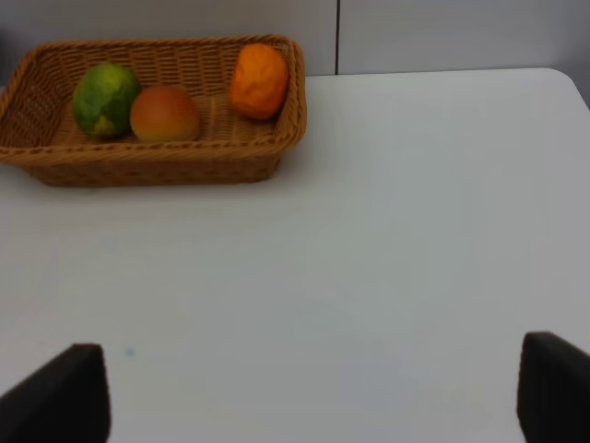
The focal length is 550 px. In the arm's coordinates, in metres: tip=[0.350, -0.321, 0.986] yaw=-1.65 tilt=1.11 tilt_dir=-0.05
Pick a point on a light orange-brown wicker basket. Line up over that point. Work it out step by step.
Light orange-brown wicker basket: pixel (236, 149)
Where the gripper would land: below the picture
Gap right in the picture ≈ -0.064 m
Gap up in the picture ≈ 0.310 m
Picture right, in the arm's axes = (cos(yaw), sin(yaw)) = (cos(-1.65), sin(-1.65)) = (-0.079, -0.997)
Picture up, in the arm's axes = (-sin(yaw), cos(yaw)) = (0.997, -0.079)
Move = gap right * picture right + gap up * picture up = -0.064 * (-0.079, -0.997) + 0.310 * (0.997, -0.079) = (0.314, 0.039) m
Target = tip + move = (0.350, -0.321) + (0.314, 0.039) = (0.664, -0.282) m
Length of the move = sqrt(0.314^2 + 0.039^2) = 0.316 m
Lined up already (within 0.02 m)? 0.316 >= 0.02, so no
